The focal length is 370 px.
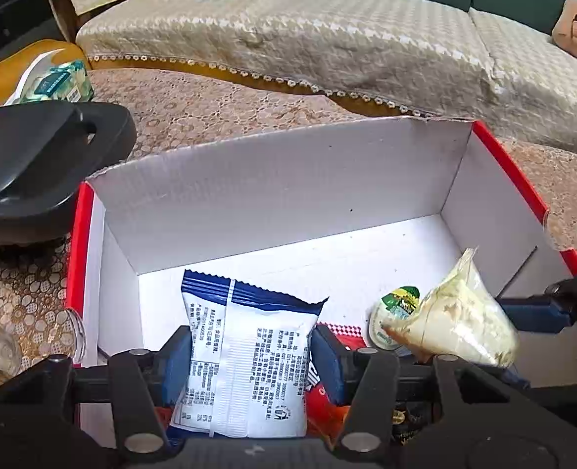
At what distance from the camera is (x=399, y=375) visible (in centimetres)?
9.4

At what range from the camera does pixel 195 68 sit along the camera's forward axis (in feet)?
3.24

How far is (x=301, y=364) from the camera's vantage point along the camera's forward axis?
0.14 meters

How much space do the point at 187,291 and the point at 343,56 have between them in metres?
0.86

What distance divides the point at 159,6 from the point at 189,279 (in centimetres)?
119.0

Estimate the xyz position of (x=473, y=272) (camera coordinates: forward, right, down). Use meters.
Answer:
(0.170, 0.094, 0.018)

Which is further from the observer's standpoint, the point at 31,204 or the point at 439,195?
the point at 439,195

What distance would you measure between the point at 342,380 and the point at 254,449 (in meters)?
0.05

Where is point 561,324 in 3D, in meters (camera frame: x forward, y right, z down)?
(0.133, 0.127, 0.040)

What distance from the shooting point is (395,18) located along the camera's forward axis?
867 millimetres

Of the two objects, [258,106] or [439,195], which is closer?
[439,195]

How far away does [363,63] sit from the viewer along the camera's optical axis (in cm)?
83.7

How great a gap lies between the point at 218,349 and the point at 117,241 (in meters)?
0.15

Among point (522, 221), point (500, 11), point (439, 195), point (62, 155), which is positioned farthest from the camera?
point (500, 11)

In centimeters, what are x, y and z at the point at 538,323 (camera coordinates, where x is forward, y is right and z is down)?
(14.6, 12.2, 4.1)

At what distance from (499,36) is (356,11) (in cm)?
44.7

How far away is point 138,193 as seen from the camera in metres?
0.22

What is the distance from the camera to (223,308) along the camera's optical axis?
0.15 meters

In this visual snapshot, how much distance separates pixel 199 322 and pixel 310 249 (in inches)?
6.58

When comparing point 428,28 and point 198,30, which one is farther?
point 198,30

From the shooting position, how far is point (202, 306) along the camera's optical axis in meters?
0.15

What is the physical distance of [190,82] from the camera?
0.50 metres

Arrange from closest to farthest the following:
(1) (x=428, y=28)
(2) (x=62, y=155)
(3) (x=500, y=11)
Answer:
(2) (x=62, y=155) < (1) (x=428, y=28) < (3) (x=500, y=11)
